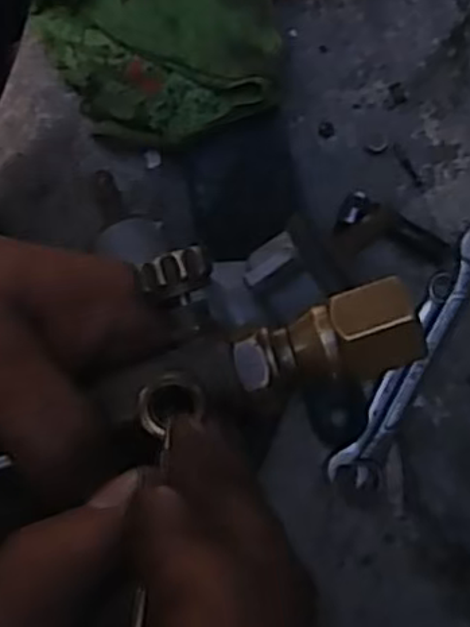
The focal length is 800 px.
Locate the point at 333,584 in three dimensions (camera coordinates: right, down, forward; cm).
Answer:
(6.9, 18.1, 58.1)

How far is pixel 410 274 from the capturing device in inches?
22.96

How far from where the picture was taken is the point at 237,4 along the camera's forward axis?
597 mm

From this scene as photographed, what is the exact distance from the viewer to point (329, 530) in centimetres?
58.2

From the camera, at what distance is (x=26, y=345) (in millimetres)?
215

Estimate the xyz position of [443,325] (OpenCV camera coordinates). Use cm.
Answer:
(15.1, 0.9, 57.3)

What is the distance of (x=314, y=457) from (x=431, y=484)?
83 millimetres

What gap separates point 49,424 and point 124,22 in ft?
1.576

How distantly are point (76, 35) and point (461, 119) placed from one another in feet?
1.030

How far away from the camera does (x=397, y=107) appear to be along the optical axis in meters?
0.599

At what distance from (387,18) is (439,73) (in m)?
0.062

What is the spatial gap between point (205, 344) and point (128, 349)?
0.022 m

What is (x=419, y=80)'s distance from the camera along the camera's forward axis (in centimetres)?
59.6

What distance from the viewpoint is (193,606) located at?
0.486 feet

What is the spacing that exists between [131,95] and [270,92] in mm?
113

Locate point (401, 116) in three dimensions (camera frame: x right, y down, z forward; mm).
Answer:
(129, -152, 597)

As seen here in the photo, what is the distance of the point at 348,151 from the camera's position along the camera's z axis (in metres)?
0.595

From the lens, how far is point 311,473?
1.898 feet
